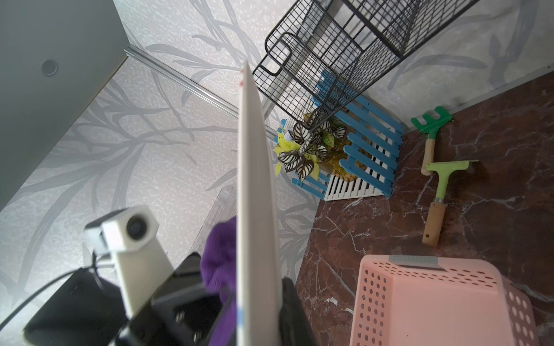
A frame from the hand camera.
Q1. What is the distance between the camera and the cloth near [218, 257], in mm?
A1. 138 mm.

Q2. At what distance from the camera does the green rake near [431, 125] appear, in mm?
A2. 474 mm.

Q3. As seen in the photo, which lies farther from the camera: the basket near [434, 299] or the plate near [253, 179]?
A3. The basket.

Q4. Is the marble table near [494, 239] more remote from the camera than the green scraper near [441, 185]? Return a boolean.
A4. False

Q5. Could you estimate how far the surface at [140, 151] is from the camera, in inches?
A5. 28 in.

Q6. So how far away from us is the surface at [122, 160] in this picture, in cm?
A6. 69 cm.

